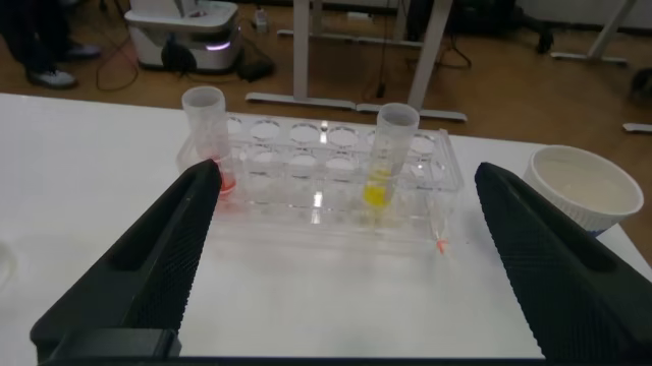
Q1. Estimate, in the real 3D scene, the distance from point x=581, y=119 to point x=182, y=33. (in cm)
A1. 231.5 cm.

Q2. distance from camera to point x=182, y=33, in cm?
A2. 183.7 cm.

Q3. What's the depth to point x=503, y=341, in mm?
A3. 253 mm.

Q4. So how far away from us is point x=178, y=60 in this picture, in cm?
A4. 188.6 cm.

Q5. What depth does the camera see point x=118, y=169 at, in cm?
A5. 36.6 cm.

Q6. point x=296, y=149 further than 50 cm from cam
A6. No.

